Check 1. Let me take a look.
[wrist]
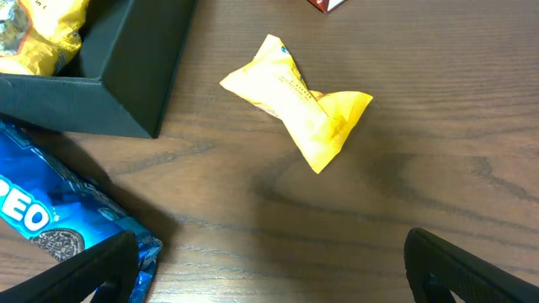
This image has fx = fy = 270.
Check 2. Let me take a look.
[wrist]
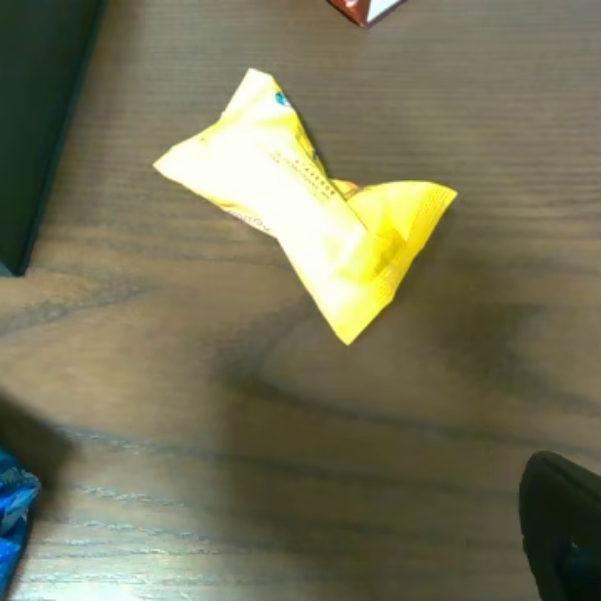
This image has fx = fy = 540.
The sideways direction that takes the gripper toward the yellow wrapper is right.
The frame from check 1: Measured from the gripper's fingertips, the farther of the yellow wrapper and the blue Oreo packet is the blue Oreo packet.
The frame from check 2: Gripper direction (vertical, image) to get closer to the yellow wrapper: up.
